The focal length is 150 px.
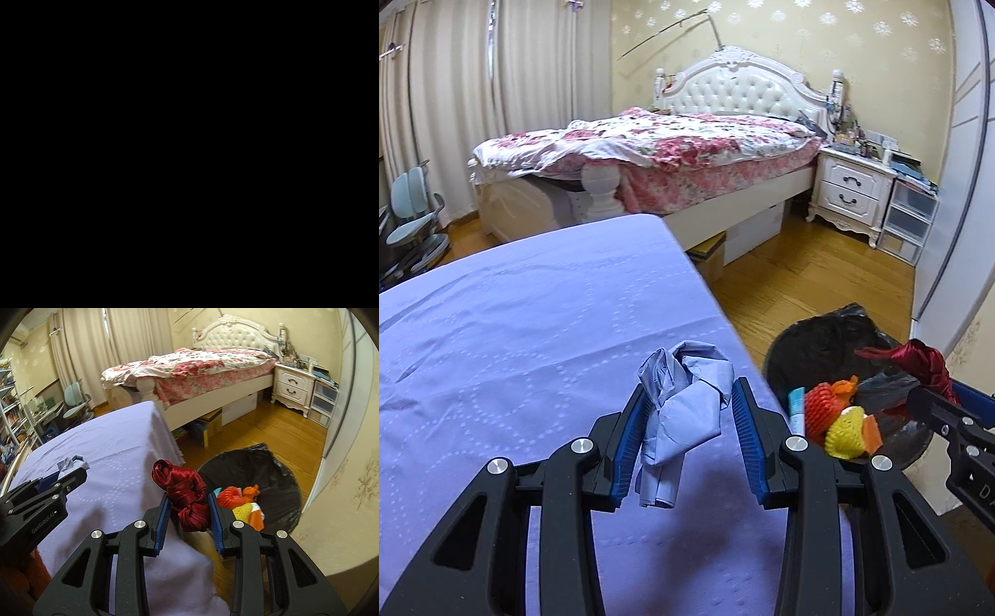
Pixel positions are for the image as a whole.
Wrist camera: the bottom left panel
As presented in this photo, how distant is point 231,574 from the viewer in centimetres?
51.2

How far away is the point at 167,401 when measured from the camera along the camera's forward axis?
2.365 feet

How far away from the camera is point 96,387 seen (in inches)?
84.99

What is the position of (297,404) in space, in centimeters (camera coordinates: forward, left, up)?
(133.0, -131.8, 69.8)

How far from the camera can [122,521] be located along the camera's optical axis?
15.1 cm

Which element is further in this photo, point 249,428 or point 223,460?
point 249,428

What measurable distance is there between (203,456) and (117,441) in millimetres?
831

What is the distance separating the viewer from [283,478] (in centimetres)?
32.9

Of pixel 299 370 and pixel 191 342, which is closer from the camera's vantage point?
pixel 299 370

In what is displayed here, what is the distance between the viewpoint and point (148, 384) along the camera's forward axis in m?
0.62

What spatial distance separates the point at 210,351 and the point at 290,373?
1084 mm

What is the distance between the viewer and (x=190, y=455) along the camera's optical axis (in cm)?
109.6

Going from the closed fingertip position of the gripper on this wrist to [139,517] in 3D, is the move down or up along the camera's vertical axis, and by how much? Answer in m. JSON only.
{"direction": "down", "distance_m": 0.030}

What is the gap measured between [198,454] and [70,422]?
263.6 centimetres

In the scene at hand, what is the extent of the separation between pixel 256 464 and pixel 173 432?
0.86 m

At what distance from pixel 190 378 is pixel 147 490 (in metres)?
0.80

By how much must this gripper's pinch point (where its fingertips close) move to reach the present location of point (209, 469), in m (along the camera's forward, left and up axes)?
(0.255, -0.051, 0.014)

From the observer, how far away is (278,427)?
4.074 feet

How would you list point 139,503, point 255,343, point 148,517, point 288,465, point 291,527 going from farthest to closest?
point 255,343, point 288,465, point 291,527, point 139,503, point 148,517

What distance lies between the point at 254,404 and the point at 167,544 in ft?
5.47

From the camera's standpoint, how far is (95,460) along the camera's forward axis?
249 mm

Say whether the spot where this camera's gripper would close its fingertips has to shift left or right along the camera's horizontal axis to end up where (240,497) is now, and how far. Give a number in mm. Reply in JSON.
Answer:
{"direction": "right", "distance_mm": 122}

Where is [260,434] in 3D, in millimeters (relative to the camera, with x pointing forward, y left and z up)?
(1198, -631, 243)

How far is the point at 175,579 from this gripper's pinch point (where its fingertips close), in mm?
121

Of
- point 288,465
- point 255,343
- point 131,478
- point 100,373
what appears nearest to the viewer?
point 131,478

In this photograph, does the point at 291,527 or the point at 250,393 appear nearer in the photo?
the point at 291,527

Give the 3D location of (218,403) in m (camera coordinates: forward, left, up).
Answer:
(1.065, -0.215, 0.450)
